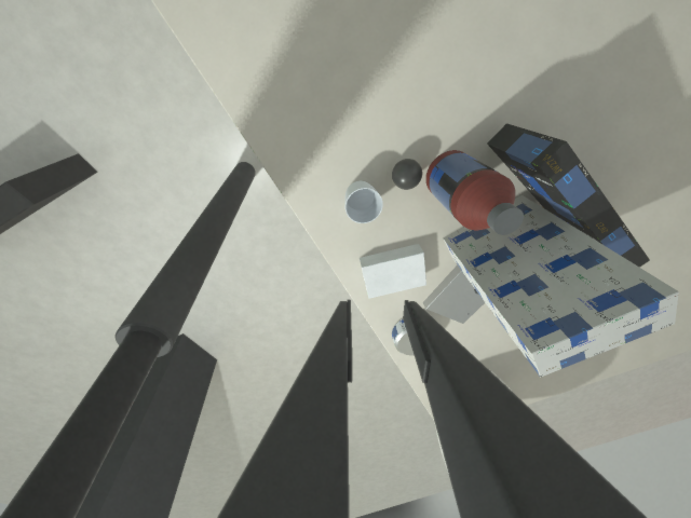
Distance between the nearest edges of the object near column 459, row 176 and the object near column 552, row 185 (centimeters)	2.7
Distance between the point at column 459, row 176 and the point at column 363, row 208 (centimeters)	13.8
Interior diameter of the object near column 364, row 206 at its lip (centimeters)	4.8
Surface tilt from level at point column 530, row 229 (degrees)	90
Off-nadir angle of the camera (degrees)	34
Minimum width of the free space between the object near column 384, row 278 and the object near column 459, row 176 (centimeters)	8.1
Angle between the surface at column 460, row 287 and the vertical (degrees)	90
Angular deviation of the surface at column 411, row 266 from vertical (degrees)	90
